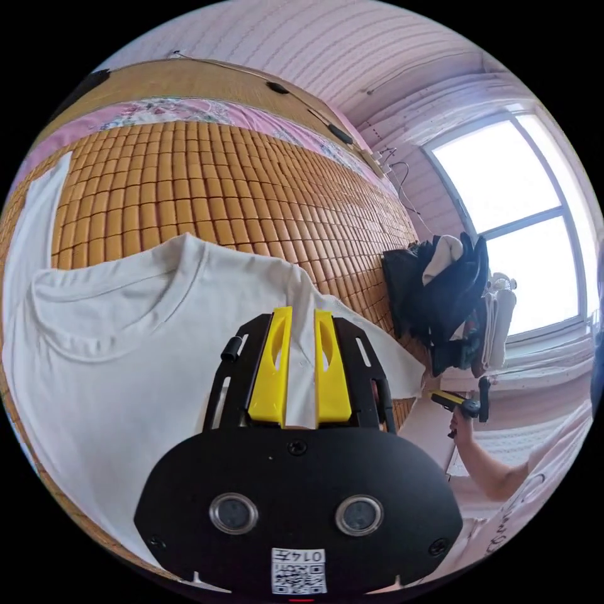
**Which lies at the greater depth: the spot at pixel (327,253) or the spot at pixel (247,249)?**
the spot at pixel (327,253)

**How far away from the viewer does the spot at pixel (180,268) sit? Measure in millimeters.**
212 millimeters

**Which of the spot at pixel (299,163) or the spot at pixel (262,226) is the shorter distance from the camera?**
the spot at pixel (262,226)

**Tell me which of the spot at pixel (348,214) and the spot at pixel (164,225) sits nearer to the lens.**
the spot at pixel (164,225)

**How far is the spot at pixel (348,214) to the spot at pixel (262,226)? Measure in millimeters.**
374 millimeters

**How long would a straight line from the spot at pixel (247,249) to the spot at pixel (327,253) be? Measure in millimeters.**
216 millimeters

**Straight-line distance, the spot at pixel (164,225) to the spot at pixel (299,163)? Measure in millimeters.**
473 millimeters

